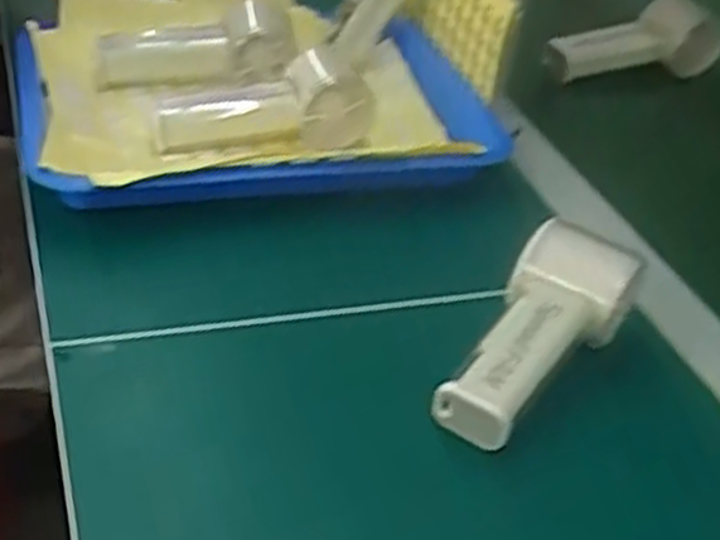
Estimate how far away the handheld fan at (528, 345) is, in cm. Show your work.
Edge pixels: (601, 237), (471, 445)
Physical span ≈ 13.0 cm
Apparent span = sqrt((601 - 471)^2 + (445 - 237)^2) = 245 px
Focal length ≈ 960 px
Depth = focal length * physical span / apparent span = 960 * 13.0 / 245 = 50.9 cm
